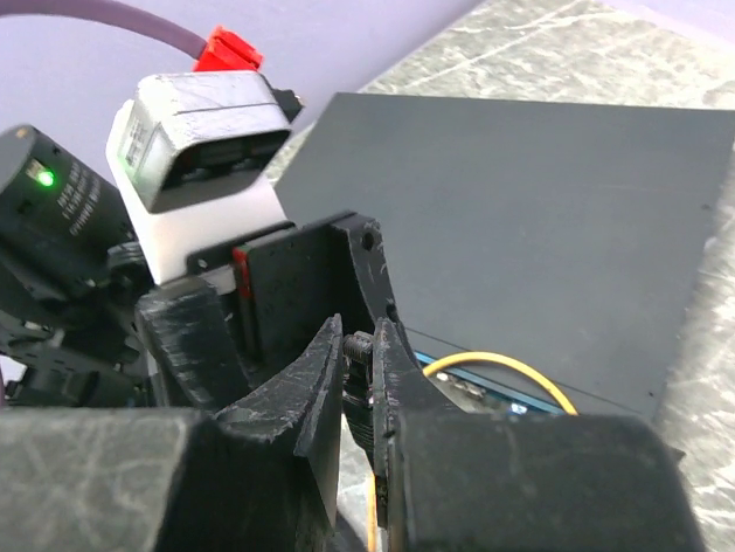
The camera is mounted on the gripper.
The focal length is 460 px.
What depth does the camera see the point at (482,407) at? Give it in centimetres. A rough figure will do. Estimated at 38 cm.
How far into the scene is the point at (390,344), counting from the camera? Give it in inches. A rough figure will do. Estimated at 5 in.
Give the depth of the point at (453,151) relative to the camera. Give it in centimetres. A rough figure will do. Roughly 47 cm.
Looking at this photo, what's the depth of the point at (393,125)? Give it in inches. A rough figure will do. The point at (393,125) sits about 21 in away.
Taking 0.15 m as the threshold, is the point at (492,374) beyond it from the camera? yes
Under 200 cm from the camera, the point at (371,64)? yes
